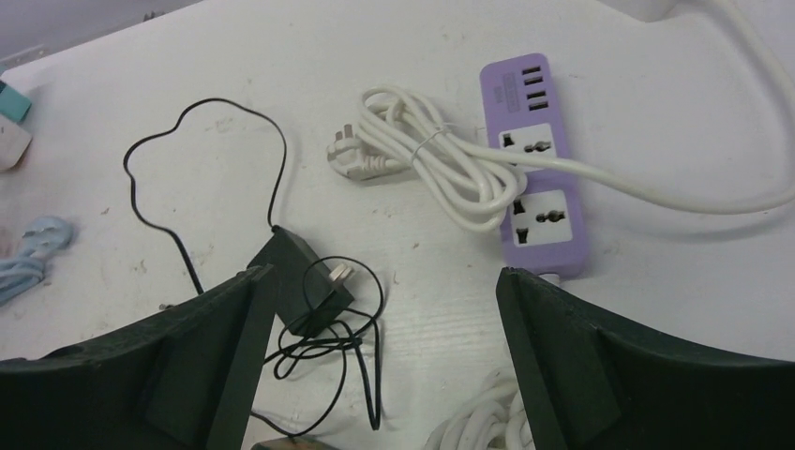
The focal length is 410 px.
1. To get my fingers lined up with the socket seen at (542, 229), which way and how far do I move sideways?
right 3.6 inches
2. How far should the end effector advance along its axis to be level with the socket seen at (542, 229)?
2.9 inches
